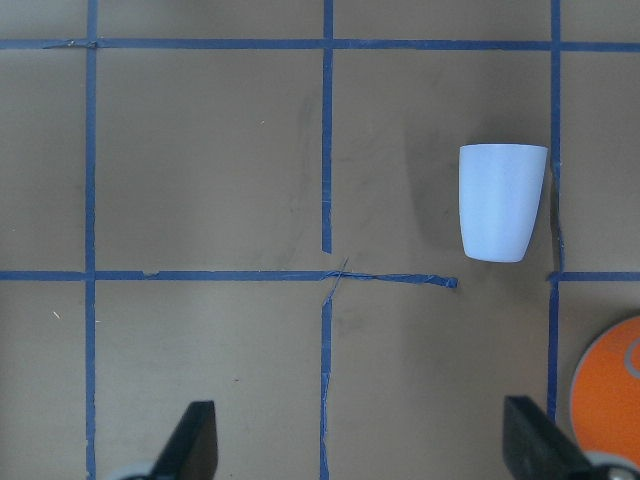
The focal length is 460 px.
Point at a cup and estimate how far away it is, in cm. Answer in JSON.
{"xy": [501, 174], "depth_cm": 41.3}
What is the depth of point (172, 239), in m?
0.48
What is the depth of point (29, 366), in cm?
47.9
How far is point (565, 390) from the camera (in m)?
0.49
